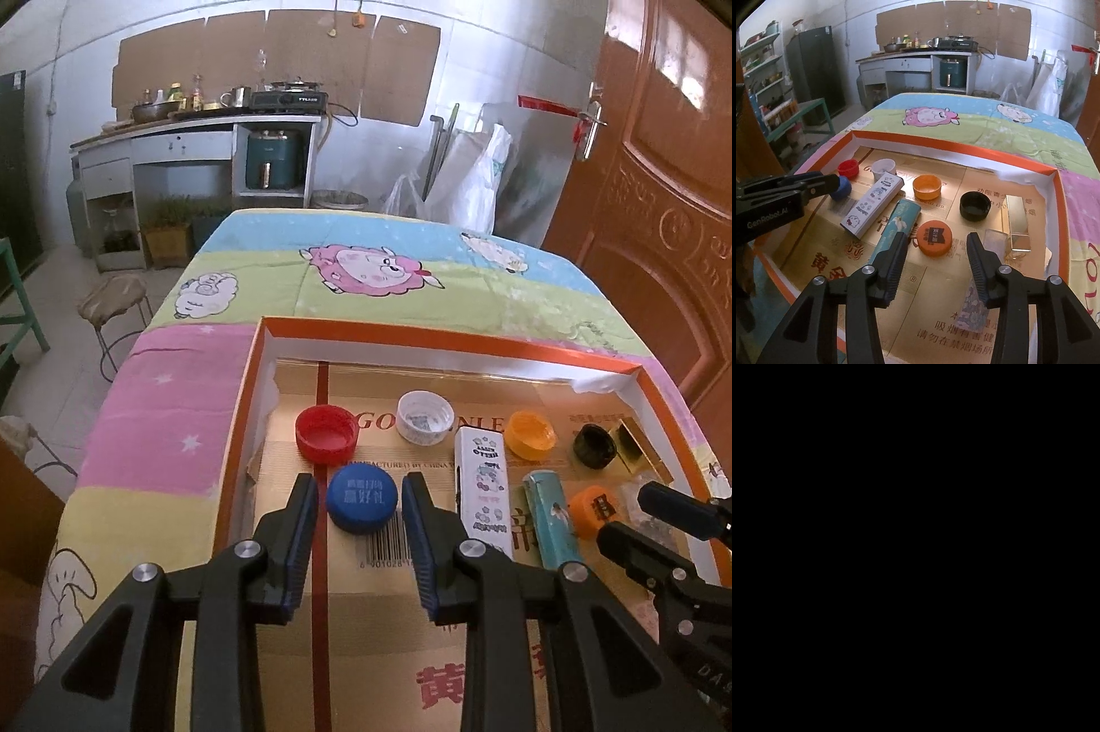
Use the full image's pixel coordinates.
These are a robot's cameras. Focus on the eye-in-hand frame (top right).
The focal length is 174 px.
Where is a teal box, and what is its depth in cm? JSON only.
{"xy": [897, 227], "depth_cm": 14.3}
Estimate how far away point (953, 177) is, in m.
0.203
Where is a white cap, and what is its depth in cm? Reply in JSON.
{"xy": [884, 168], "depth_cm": 20.2}
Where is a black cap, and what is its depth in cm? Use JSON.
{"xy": [975, 206], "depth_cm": 16.4}
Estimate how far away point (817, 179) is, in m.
0.133
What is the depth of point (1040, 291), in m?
0.062
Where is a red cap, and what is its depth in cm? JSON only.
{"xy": [848, 168], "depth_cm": 20.9}
